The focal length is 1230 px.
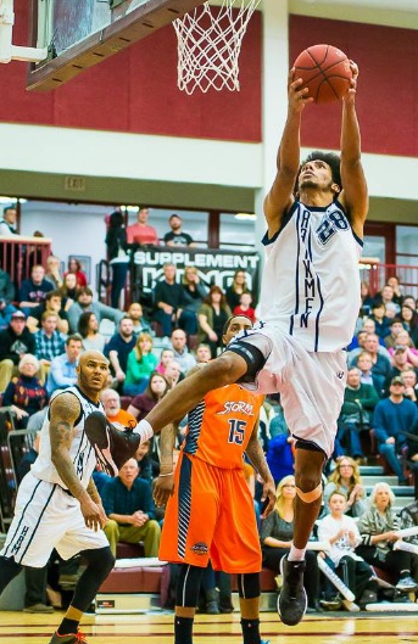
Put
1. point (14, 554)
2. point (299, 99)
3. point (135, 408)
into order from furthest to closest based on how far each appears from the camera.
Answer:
point (135, 408) > point (14, 554) > point (299, 99)

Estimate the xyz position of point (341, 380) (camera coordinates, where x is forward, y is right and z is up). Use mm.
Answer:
(6861, 740, -326)

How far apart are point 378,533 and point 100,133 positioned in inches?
419

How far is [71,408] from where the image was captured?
8.02m

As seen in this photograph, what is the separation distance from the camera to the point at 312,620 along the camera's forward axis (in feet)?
38.1

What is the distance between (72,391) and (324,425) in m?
2.03

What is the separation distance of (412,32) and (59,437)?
18116 mm

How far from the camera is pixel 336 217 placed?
6872mm

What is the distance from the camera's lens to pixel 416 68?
79.3ft

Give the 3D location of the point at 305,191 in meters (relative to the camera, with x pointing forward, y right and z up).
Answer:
(6.99, 0.55, 0.74)

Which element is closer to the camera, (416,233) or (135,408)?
(135,408)

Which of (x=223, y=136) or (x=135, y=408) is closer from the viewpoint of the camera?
(x=135, y=408)

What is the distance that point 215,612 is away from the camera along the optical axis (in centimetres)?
1200

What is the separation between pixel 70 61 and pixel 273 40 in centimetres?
1416

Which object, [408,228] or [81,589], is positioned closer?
[81,589]

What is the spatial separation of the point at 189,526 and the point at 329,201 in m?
2.15

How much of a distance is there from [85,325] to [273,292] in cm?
977

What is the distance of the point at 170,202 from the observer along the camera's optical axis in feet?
81.7

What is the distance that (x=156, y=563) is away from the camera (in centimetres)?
1223

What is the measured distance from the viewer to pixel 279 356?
6589 millimetres

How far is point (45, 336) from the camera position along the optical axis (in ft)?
54.3

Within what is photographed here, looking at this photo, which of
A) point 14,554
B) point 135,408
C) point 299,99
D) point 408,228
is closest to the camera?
point 299,99

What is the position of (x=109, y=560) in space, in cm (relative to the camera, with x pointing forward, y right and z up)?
(829, -67, -160)
